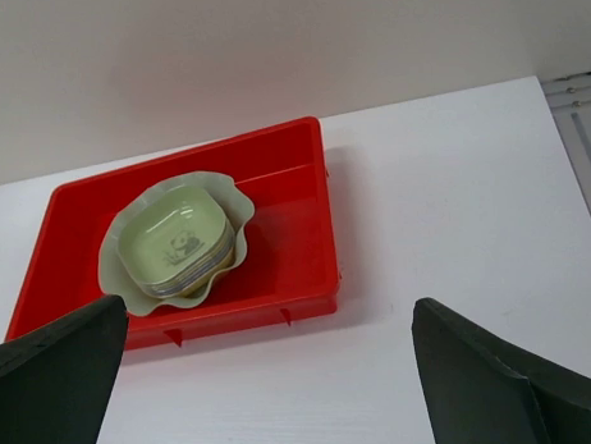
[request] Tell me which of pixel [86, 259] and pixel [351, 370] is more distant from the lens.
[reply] Pixel [86, 259].
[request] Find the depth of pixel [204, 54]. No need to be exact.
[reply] 29 inches.
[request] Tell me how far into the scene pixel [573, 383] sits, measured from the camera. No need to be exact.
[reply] 3 inches.
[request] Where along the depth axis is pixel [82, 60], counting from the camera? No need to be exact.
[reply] 29 inches.
